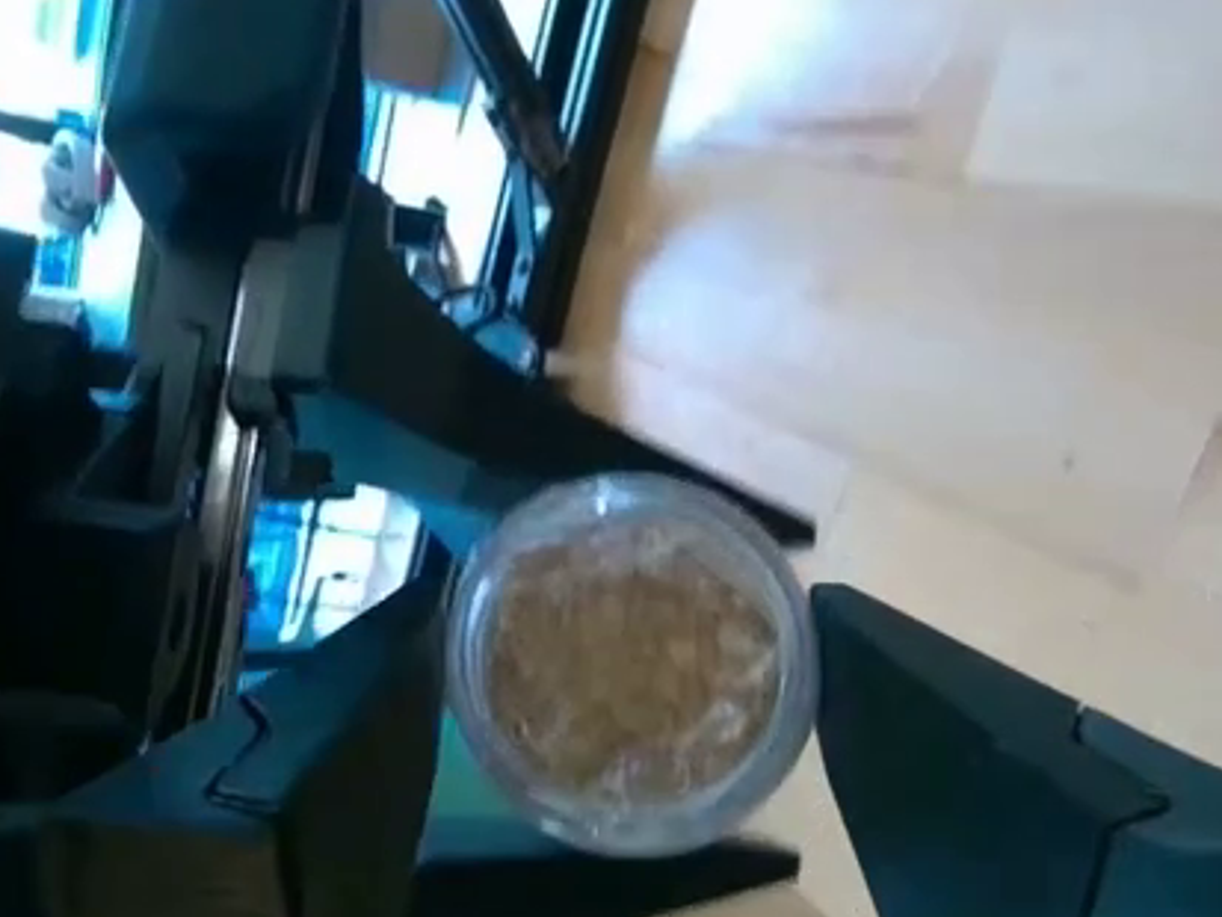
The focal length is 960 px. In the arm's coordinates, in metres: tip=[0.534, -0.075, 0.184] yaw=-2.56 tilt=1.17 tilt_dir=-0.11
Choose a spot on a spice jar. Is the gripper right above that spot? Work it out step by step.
Spice jar: pixel (634, 652)
Where the gripper would land: (623, 622)
Offset right in the picture ≈ 0.007 m
Offset up in the picture ≈ -0.004 m
Picture right, in the arm's axes = (cos(yaw), sin(yaw)) = (cos(-2.56), sin(-2.56)) = (-0.836, -0.549)
Picture up, in the arm's axes = (-sin(yaw), cos(yaw)) = (0.549, -0.836)
Move = offset right × picture right + offset up × picture up = 0.007 × (-0.836, -0.549) + (-0.004) × (0.549, -0.836) = (-0.008, 0.000) m
Target = tip + move = (0.534, -0.075) + (-0.008, 0.000) = (0.526, -0.075) m
Distance to move = √((-0.008)² + 0.000²) = 0.008 m
Lined up (within 0.02 m)? 0.008 < 0.02, so yes
